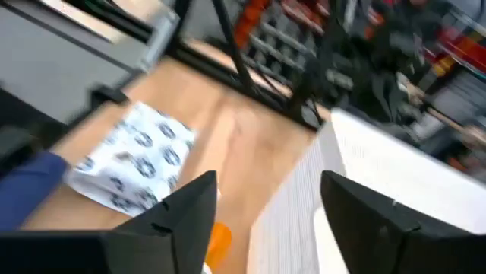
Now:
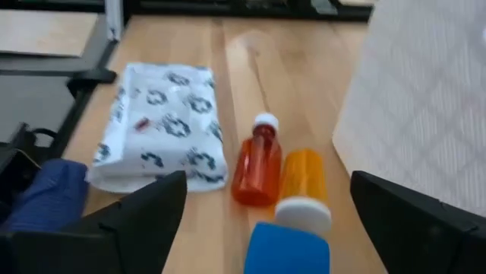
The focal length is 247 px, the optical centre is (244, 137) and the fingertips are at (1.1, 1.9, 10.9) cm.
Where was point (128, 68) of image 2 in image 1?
[137, 107]
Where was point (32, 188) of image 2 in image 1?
[29, 166]
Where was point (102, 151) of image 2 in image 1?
[87, 163]
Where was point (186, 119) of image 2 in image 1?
[156, 164]
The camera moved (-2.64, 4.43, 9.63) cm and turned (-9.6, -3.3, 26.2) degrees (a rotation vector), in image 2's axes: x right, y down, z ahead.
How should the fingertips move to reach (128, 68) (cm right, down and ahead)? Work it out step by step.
Same point in image 1: (137, 107)
Lens distortion: small
Without the rotation = (137, 107) rotated by (9.6, 3.3, -26.2) degrees = (140, 114)
Parallax in y = 114 - 68 = 46 px
Pixels from centre = 114 - 137 = -23 px
Depth = (focal length * move down - pixels from centre * move ahead) / parallax = (247 * 4.43 - (-23) * 9.63) / 46 = (1094.21 - (-221.49)) / 46 = 1315.7 / 46 = 28.6 cm
Right of the camera = (x - centre x) * depth / focal length = (128 - 244) * 28.6 / 247 = -13.4 cm
Down from the camera = (y - centre y) * depth / focal length = (68 - 137) * 28.6 / 247 = -8.0 cm
Offset = (right, down, depth) - fingertips = (-13.4, -8.0, 28.6) - (1.1, 1.9, 10.9) = (-14.5, -9.9, 17.7) cm
Between the fingers? no
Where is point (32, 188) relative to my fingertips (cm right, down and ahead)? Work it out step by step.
Same point in image 1: (29, 166)
Lens distortion: small
Without the rotation = (29, 166) rotated by (9.6, 3.3, -26.2) degrees = (82, 207)
Parallax in x = 82 - 32 = 50 px
Pixels from centre = 82 - 244 = -162 px
Depth = (focal length * move right - pixels from centre * move ahead) / parallax = (247 * (-2.64) - (-162) * 9.63) / 50 = (-652.08 - (-1560.06)) / 50 = 907.98 / 50 = 18.2 cm
Right of the camera ~ -15.8 cm
Down from the camera ~ 3.8 cm
Offset = (right, down, depth) - fingertips = (-15.8, 3.8, 18.2) - (1.1, 1.9, 10.9) = (-16.9, 1.9, 7.3) cm
Between the fingers? no
